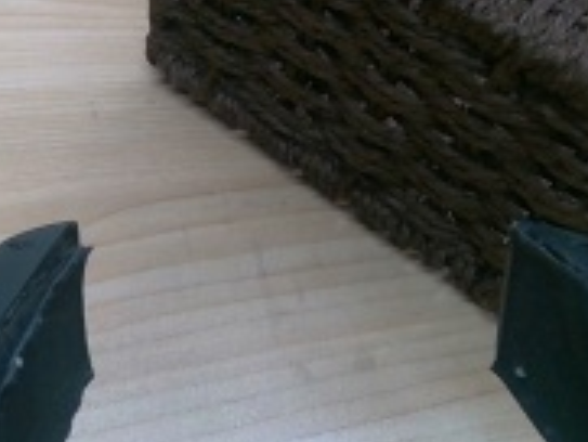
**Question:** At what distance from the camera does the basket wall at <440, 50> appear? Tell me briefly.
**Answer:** Roughly 17.0 cm.

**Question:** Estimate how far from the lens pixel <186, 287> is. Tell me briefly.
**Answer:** Roughly 18.8 cm.

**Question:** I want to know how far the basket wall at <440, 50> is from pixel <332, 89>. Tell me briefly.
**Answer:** Straight line: 3.4 cm.

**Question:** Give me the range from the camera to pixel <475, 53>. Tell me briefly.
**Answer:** Somewhere near 16.6 cm.

